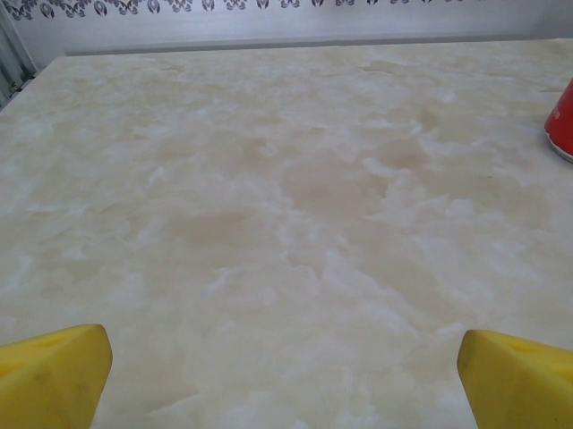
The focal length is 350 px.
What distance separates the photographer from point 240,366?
16.0cm

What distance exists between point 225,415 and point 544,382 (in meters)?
0.121

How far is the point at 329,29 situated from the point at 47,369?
427 mm

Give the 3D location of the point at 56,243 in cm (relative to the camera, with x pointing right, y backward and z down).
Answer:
(-13.7, -21.4, 1.6)

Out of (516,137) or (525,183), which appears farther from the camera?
(516,137)

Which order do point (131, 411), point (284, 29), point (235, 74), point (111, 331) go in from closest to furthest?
point (131, 411) < point (111, 331) < point (235, 74) < point (284, 29)

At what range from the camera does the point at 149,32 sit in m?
0.403

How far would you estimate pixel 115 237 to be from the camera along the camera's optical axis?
0.707 ft

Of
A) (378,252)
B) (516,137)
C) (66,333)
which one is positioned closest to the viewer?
(66,333)

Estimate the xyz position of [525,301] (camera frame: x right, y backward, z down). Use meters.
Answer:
(0.124, -0.176, 0.043)

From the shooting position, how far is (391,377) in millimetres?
154

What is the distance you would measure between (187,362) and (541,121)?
12.39 inches

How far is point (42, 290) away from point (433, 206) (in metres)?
0.235

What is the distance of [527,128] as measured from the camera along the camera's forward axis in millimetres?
276

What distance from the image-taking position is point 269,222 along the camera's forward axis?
0.717 ft

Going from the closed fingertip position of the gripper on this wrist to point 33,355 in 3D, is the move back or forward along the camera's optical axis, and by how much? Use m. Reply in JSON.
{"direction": "back", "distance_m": 0.020}

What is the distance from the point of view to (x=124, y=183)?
0.249 metres

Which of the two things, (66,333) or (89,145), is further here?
(89,145)

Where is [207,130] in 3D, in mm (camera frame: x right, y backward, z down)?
(-61, -292, -73)

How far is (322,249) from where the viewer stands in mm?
203

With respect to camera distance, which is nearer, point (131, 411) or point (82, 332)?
point (82, 332)

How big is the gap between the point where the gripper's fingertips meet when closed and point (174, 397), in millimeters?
86

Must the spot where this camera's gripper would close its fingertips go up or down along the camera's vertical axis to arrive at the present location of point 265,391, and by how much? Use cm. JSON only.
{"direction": "down", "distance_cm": 4.2}

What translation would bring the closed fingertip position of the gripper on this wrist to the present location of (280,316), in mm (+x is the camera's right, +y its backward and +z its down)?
(-1, -82, 15)

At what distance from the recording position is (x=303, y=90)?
32.9cm

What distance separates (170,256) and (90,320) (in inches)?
2.04

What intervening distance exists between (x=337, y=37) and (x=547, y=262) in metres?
0.332
